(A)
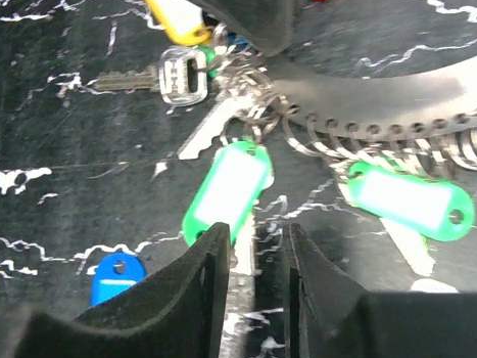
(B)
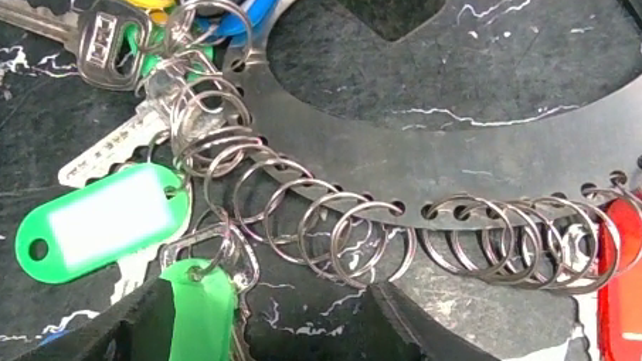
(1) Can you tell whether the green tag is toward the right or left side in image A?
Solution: right
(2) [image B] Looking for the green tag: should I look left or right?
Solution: left
